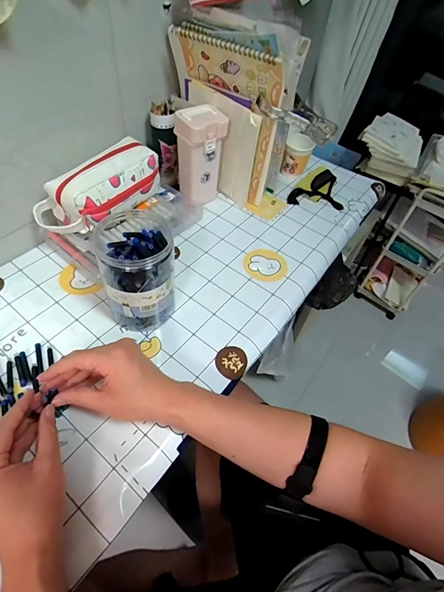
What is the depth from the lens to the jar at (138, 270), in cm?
47.2
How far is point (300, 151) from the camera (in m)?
0.742
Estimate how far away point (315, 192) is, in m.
0.708
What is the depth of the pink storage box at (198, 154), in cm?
64.5
